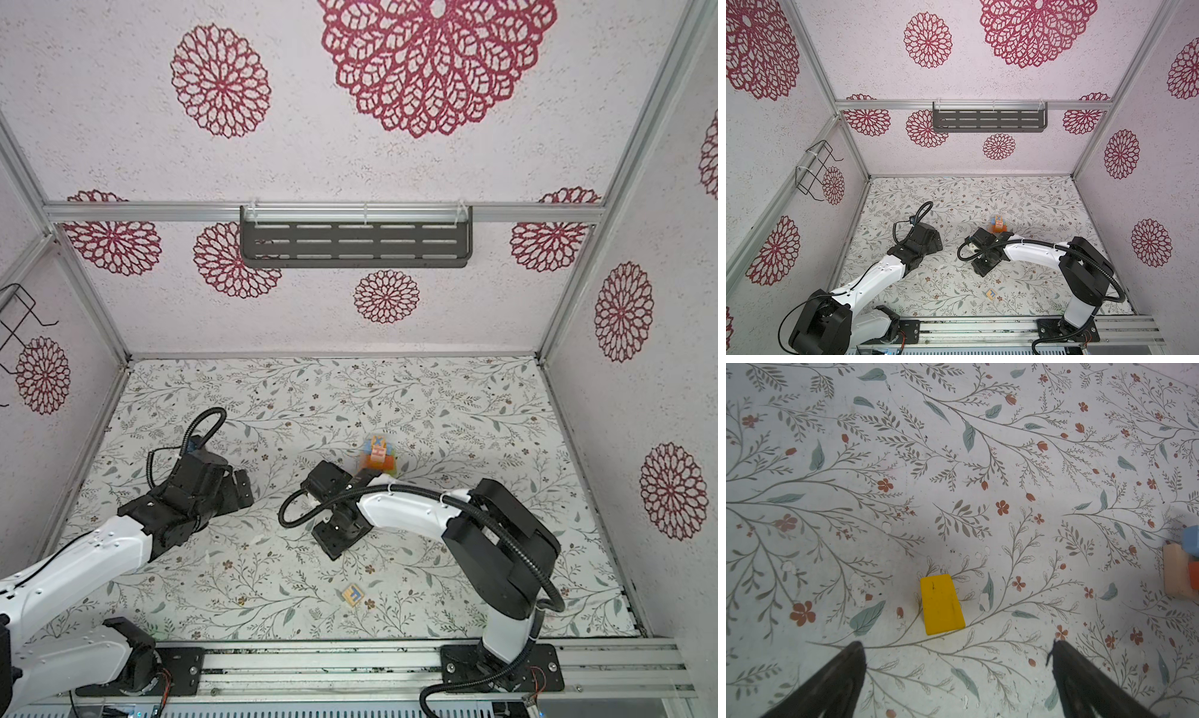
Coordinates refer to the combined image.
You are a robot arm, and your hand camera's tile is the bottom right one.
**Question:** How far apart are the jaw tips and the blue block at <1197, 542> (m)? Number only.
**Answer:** 0.314

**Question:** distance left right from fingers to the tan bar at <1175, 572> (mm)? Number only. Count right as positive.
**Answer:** 258

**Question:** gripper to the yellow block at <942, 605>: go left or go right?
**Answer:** left

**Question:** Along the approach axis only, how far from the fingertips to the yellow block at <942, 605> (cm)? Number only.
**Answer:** 6.2

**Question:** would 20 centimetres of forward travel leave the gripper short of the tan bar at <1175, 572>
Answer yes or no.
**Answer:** no

